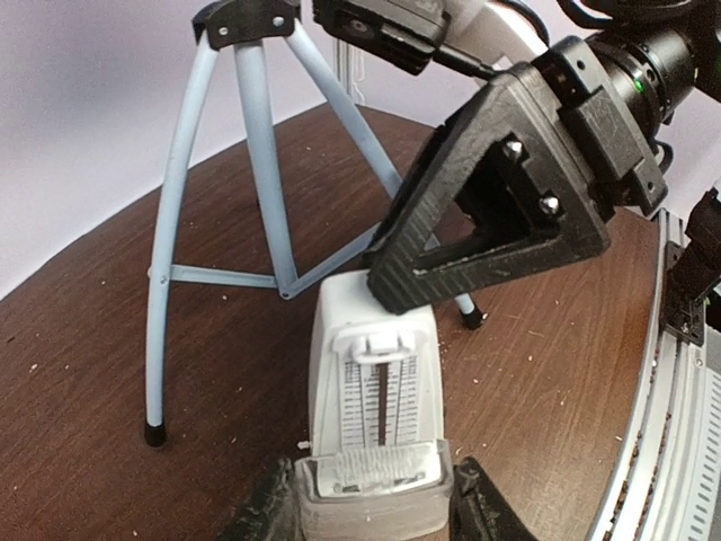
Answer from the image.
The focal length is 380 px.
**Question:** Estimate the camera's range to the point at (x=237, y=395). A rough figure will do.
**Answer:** 311 mm

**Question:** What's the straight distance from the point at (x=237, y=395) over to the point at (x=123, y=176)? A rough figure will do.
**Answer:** 425 mm

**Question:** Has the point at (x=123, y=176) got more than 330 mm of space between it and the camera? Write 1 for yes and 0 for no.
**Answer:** 1

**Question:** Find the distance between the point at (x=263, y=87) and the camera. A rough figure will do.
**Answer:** 212 mm

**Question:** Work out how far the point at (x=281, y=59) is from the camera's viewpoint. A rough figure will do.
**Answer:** 640 mm

